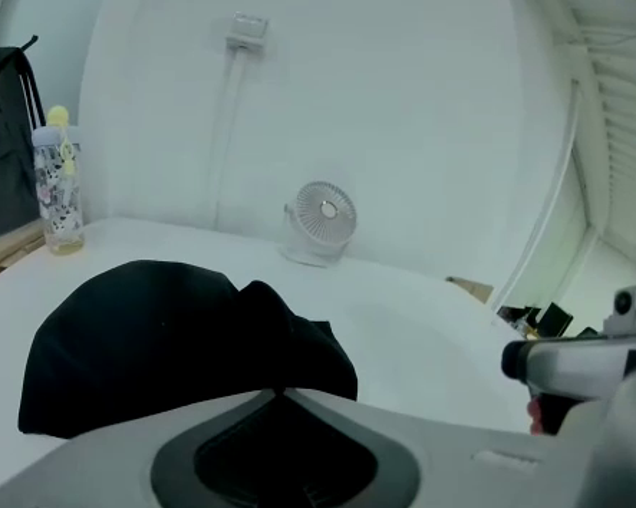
Prompt: Is it the case that pixel 119,185 is closer to the camera than pixel 365,98? (yes/no)
Response: yes

Prompt: Please report the distance between the lens and pixel 214,137.
Response: 472 millimetres

Prompt: How far apart, point to point, are pixel 365,98 and pixel 322,236?
Response: 438 millimetres

Prompt: Need the closer of pixel 376,292 and pixel 276,195 to the camera.
Response: pixel 376,292

